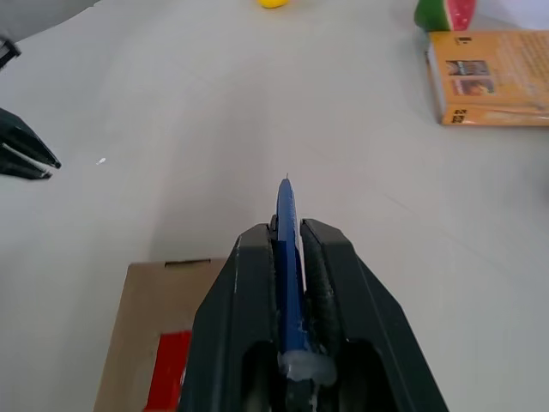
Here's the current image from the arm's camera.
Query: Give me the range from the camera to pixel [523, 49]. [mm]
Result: 419 millimetres
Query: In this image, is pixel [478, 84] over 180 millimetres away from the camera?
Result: Yes
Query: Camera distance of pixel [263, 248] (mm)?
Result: 75 millimetres
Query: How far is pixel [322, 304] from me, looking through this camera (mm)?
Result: 65 millimetres
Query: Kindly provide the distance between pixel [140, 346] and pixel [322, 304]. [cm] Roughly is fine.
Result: 20 centimetres
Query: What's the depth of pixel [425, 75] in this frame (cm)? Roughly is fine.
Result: 45 centimetres
